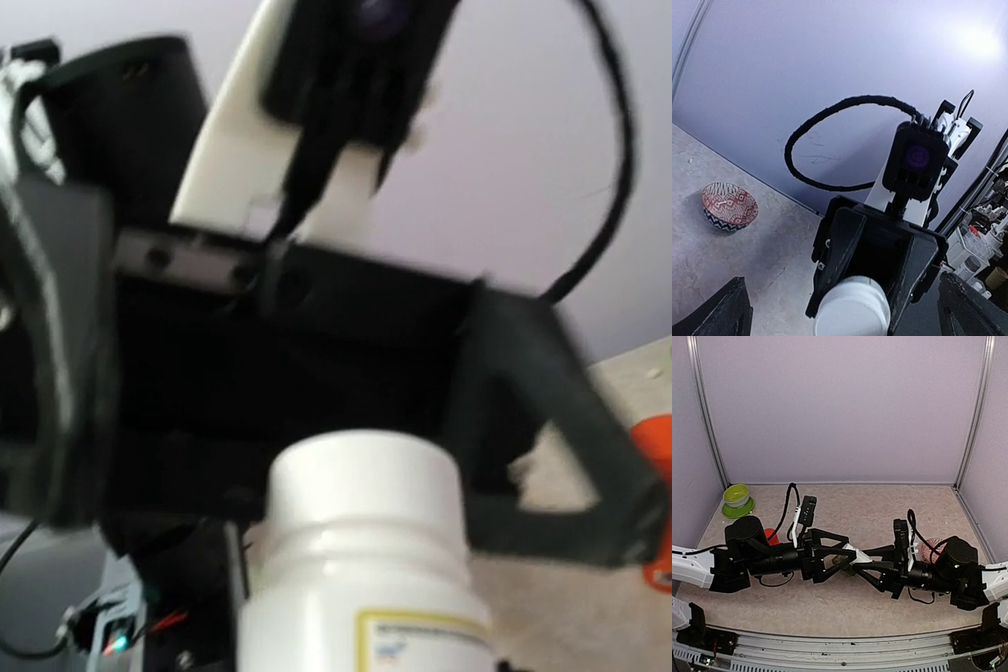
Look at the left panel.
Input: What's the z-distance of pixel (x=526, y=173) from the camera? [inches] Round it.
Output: Close to 29 in.
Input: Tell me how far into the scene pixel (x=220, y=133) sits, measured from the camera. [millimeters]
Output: 164 mm or so.
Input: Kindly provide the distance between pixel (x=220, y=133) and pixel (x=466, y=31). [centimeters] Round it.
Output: Close to 61 cm.
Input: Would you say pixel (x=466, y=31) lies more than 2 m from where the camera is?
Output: no
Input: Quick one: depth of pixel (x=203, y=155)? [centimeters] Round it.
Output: About 17 cm from the camera.
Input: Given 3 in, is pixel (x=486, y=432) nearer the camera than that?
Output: no
